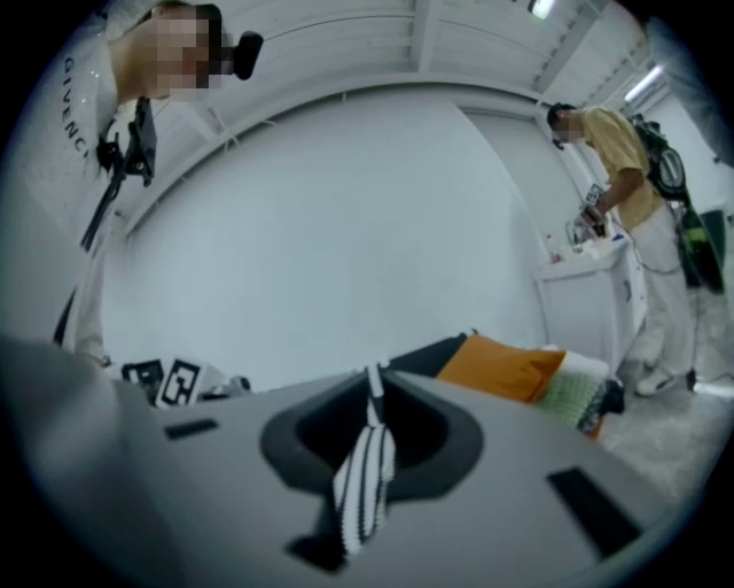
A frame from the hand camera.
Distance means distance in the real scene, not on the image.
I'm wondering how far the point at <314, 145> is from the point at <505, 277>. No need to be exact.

1567mm

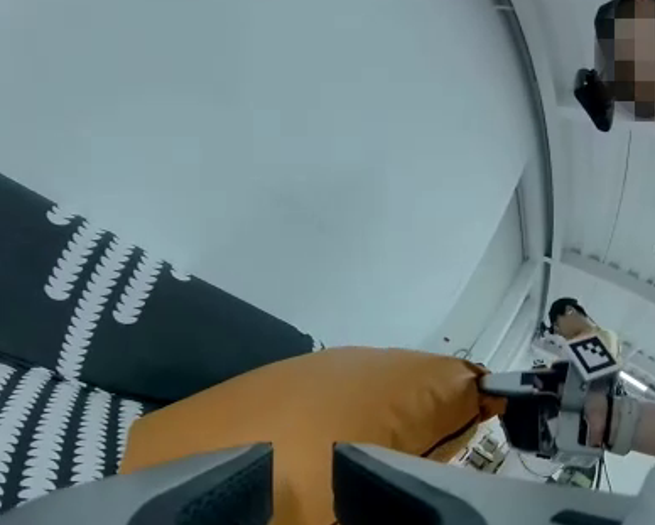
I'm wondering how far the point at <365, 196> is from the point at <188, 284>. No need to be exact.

595mm

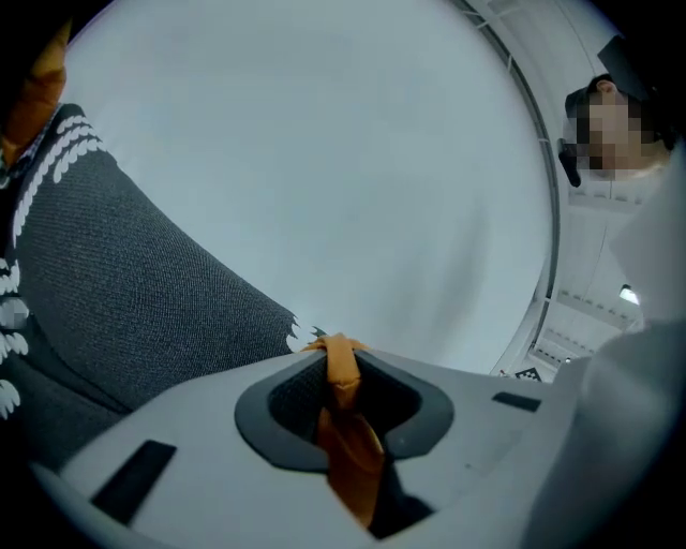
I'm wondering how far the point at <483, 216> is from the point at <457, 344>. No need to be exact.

462mm

